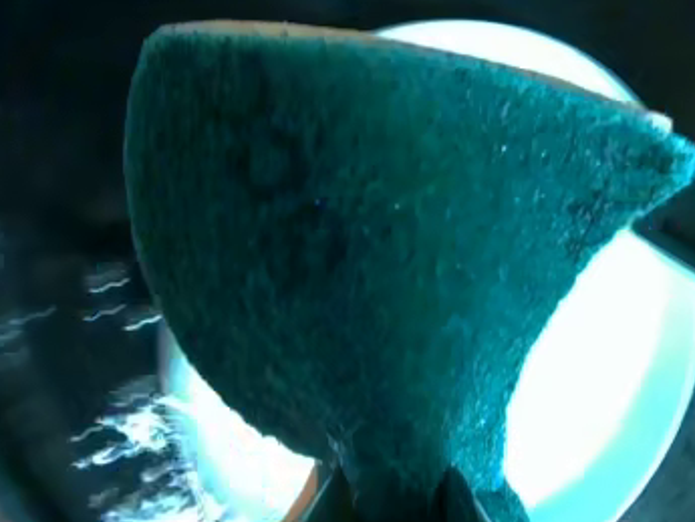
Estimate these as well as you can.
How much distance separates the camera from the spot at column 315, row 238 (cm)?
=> 8.1
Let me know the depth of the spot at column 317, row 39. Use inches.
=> 3.0
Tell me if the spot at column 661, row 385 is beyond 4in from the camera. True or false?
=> true
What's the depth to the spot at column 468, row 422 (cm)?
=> 8.6
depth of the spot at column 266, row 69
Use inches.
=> 3.0
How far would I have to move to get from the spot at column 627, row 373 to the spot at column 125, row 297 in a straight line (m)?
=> 0.183
